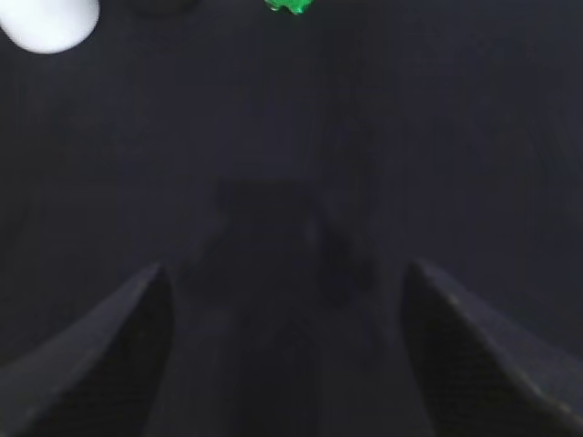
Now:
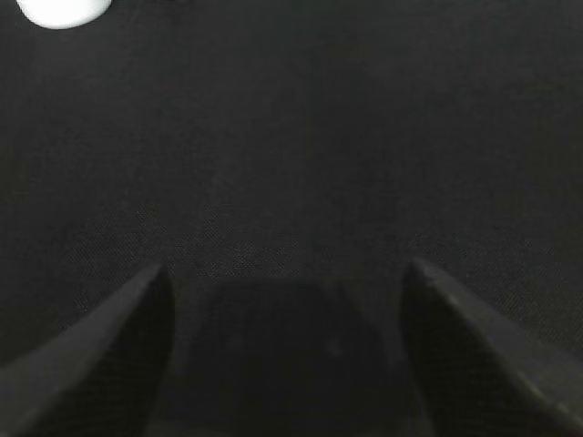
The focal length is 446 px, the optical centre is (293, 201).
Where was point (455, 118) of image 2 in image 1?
[428, 163]
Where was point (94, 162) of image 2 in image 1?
[101, 205]
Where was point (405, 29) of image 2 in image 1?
[389, 62]
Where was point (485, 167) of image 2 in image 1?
[452, 213]
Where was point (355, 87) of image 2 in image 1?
[340, 127]
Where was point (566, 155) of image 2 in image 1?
[523, 202]
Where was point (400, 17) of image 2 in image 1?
[385, 48]
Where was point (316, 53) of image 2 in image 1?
[304, 87]
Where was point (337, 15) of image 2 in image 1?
[325, 43]
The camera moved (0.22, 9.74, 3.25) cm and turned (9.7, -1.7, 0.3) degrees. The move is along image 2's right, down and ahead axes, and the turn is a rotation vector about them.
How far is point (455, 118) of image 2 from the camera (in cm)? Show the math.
Same point in image 1: (428, 163)
Lens distortion: small
Corrected for the turn = (428, 163) rotated by (-9.7, 1.7, -0.3) degrees = (443, 238)
Shift in y = 238 - 118 = 120 px
Pixels from centre = 238 - 201 = 37 px
Depth = (focal length × move down - pixels from centre × move ahead) / shift = (446 × 9.74 - 37 × 3.25) / 120 = (4344.04 - 120.25) / 120 = 4223.79 / 120 = 35.2 cm
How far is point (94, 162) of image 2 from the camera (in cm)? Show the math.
Same point in image 1: (101, 205)
Lens distortion: small
Corrected for the turn = (101, 205) rotated by (-9.7, 1.7, -0.3) degrees = (114, 282)
Shift in y = 282 - 162 = 120 px
Pixels from centre = 282 - 201 = 81 px
Depth = (focal length × move down - pixels from centre × move ahead) / shift = (446 × 9.74 - 81 × 3.25) / 120 = (4344.04 - 263.25) / 120 = 4080.79 / 120 = 34.0 cm
